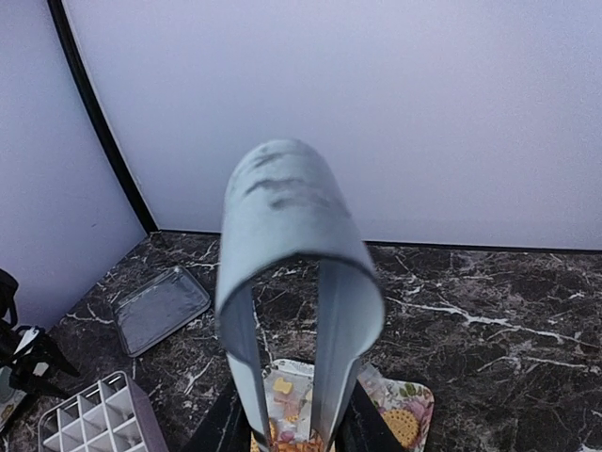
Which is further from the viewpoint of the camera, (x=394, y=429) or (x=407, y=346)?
(x=407, y=346)

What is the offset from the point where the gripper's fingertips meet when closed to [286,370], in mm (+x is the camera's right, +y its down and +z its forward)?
(-8, 131, 289)

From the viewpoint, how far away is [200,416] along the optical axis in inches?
14.10

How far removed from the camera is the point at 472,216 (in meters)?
0.480

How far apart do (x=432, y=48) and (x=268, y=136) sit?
1.051 feet

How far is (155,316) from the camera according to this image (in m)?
0.551

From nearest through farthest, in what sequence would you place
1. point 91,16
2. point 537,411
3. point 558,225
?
point 537,411, point 558,225, point 91,16

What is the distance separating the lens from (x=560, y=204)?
39.1 cm

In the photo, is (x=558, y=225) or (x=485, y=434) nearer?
(x=485, y=434)

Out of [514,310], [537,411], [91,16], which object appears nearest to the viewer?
[537,411]

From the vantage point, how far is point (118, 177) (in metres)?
0.828

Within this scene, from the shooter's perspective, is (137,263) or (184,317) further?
(137,263)

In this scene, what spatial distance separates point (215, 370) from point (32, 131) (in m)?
0.710

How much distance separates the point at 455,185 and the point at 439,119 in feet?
0.361

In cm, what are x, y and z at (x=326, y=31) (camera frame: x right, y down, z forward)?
(5.1, -28.8, 41.7)

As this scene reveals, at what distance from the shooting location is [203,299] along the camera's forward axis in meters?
0.561

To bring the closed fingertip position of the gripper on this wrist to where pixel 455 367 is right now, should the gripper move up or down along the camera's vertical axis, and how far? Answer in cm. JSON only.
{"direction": "down", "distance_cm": 11.6}

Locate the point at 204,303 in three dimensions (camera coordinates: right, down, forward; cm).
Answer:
(-15.6, 13.8, 55.0)

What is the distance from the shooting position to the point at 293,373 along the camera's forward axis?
377 mm

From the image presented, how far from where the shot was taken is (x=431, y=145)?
17.68 inches

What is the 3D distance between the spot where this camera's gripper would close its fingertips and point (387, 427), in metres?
0.036

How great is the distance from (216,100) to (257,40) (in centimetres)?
15.1

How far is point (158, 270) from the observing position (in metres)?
0.692

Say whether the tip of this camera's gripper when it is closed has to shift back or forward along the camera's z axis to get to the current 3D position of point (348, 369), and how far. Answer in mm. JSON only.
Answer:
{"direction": "back", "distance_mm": 31}

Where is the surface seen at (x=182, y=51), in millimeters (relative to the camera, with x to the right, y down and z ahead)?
(-211, -338, 536)

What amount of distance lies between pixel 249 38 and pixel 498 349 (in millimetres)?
585

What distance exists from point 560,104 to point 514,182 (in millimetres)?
142
